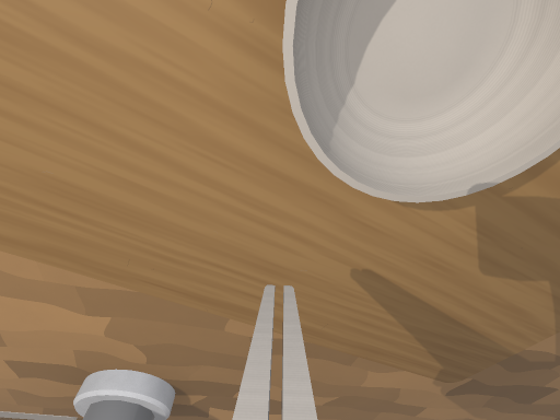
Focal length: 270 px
<question>Looking at this photo, what's the depth of point (237,381)? No need to be exact.</question>
<answer>Close to 27 cm.</answer>
<question>What distance is point (100,86) from the camera at? No need to be exact.</question>
<answer>Maybe 11 cm.</answer>
<question>Tell me whether point (13,89) is closer to the camera than point (142,234). (Y/N)</question>
<answer>Y</answer>
<question>What's the depth of the bowl @ (424,91) in this frame? No need to be exact.</question>
<answer>It's about 11 cm away.</answer>
<question>Find the distance between point (67,387) and the camera. No need to be exact.</question>
<answer>I'd estimate 28 cm.</answer>
<question>What distance separates point (45,418) from the camera? No need to be exact.</question>
<answer>I'd say 120 cm.</answer>
<question>is the camera less than 29 cm away from point (86,133)
(Y/N)</question>
<answer>Y</answer>
<question>What is the true 3D distance from the bowl @ (424,91) to point (13,89)? No need to be exact.</question>
<answer>They're about 17 cm apart.</answer>
